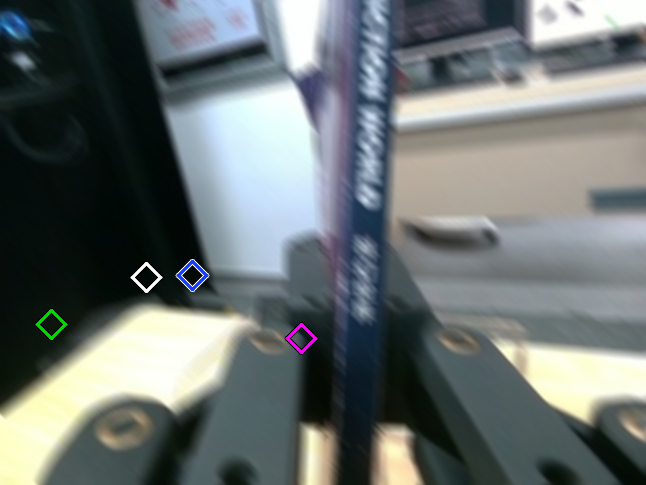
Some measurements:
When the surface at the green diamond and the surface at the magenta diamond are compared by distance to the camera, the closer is the surface at the magenta diamond.
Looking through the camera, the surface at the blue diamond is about 1.9m away.
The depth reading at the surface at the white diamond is 1.9m.
